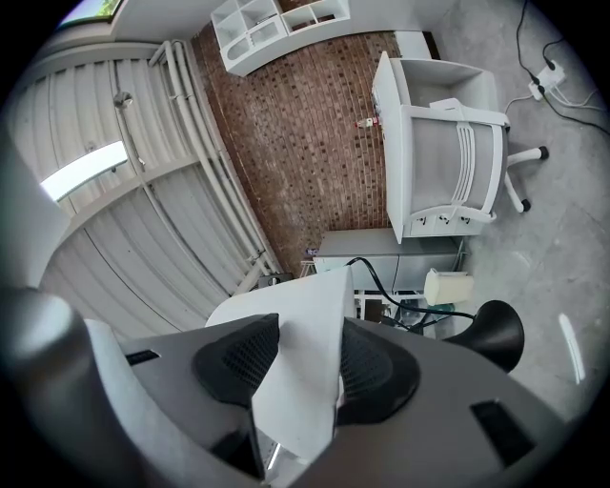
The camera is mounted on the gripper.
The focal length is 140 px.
Camera distance of the point at (281,225) in feet? -> 6.9 ft
quick q: the point at (285,195) under 2 ft from the cam? -> no
Camera-wise, the point at (287,247) or the point at (189,254), which is closer? -> the point at (189,254)
Determine whether the point at (333,152) is positioned at a distance of less than 2 ft from the camera. -> no
How far back from the lens is the point at (249,271) in feet? -> 7.9 ft
Say the depth of the point at (373,205). [feet] -> 5.0 ft
